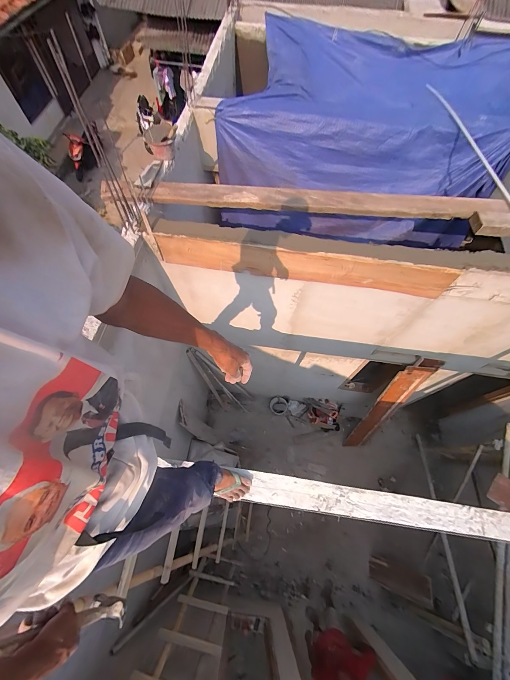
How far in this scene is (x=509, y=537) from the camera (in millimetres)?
1150

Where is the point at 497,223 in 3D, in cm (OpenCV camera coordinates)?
(147.4, -70.7, 169.7)

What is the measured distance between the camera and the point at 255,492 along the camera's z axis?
1.22 metres

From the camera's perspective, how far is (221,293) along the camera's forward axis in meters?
2.22

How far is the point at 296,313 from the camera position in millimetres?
2448

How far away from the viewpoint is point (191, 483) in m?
0.76

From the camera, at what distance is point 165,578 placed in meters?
2.00

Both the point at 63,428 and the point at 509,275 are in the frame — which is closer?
the point at 63,428

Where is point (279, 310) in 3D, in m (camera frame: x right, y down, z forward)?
(0.219, -0.255, 2.457)

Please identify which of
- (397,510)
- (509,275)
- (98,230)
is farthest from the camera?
(509,275)

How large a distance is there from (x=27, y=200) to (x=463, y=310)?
2540 millimetres

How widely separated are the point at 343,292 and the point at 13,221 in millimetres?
2069

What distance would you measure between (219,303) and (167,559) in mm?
1905

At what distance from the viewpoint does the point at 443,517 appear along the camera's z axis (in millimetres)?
1176

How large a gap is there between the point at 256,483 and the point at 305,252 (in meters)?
1.34

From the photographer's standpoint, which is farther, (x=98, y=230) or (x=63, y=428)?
(x=98, y=230)

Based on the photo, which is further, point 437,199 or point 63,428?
point 437,199

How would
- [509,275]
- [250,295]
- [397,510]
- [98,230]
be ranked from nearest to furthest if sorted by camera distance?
[98,230] < [397,510] < [509,275] < [250,295]

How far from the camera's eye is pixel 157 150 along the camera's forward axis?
212.1 cm

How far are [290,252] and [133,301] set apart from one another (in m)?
1.51

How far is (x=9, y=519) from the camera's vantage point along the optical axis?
211mm

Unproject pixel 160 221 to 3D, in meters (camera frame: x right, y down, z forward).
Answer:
(-0.612, -0.764, 1.805)

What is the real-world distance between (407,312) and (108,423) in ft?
7.67
